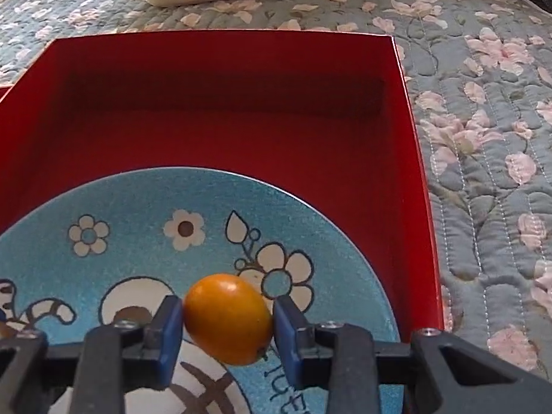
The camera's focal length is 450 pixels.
- the orange tomato width, estimated: 3 cm.
- the deep red box vs the orange tomato closest: The orange tomato.
- Euclidean the orange tomato at pixel (x=227, y=317)–the floral quilt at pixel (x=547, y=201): 21 cm.
